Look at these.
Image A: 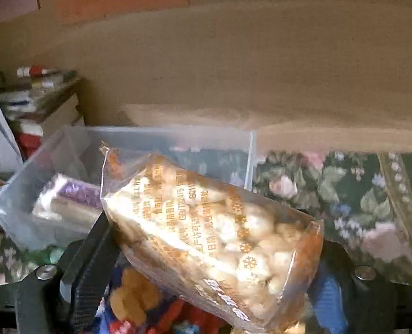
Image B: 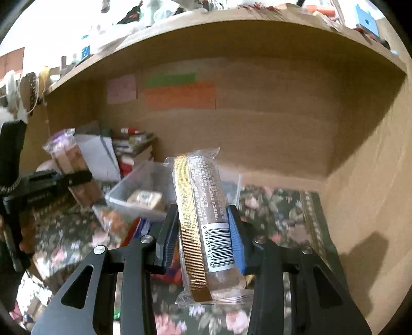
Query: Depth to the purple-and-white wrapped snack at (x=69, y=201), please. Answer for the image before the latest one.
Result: The distance between the lens and the purple-and-white wrapped snack at (x=69, y=201) is 257mm.
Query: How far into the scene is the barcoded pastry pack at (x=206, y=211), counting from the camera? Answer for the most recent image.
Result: From the lens, the barcoded pastry pack at (x=206, y=211) is about 107mm away.
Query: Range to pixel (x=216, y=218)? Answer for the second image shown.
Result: From where the picture was taken, pixel (x=216, y=218) is about 104mm away.
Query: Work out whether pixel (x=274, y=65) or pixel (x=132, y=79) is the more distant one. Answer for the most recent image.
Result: Between pixel (x=274, y=65) and pixel (x=132, y=79), the greater distance from the camera belongs to pixel (x=132, y=79).
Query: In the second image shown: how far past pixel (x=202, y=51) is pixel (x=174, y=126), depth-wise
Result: Depth-wise, pixel (x=174, y=126) exceeds pixel (x=202, y=51) by 180mm.
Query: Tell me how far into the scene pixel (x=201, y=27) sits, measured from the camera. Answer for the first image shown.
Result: The estimated depth of pixel (x=201, y=27) from the camera is 317mm.
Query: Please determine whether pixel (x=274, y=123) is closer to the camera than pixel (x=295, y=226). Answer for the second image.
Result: nope
